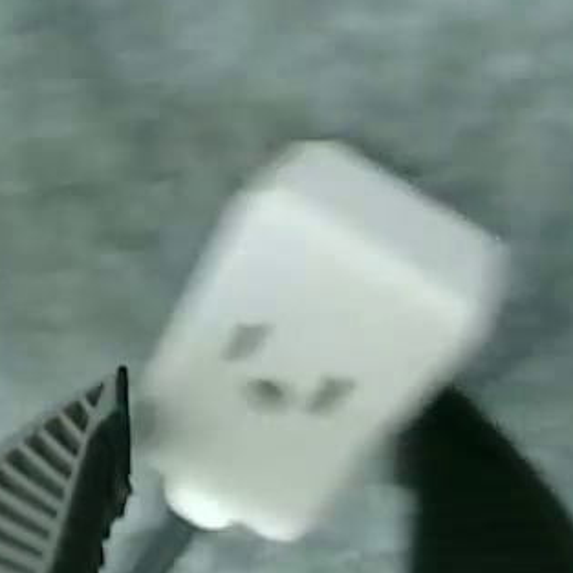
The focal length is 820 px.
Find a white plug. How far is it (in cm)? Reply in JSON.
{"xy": [341, 295], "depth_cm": 9.9}
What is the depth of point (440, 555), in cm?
8.4
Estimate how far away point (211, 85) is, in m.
0.12
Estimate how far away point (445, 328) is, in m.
0.10
